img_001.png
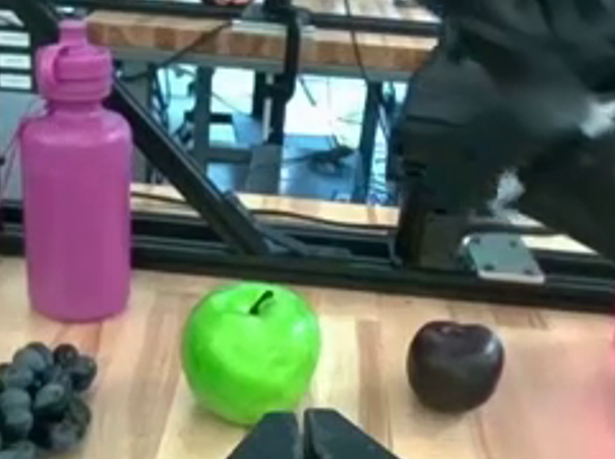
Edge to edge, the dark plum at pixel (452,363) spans 5.5 cm.
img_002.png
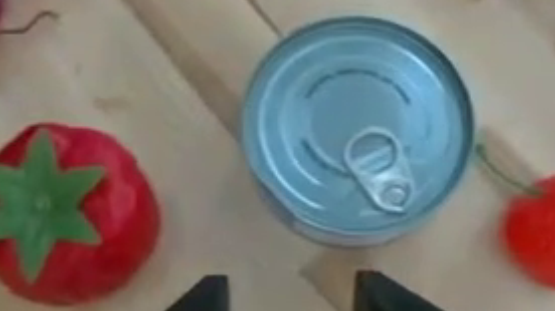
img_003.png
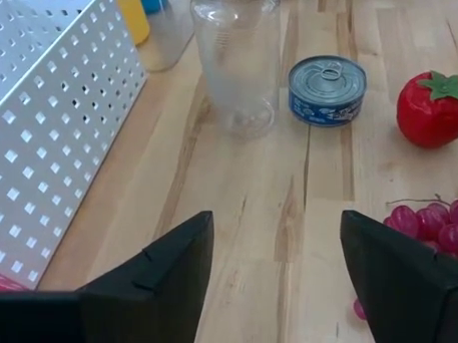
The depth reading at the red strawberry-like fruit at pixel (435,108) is 28.2 cm.
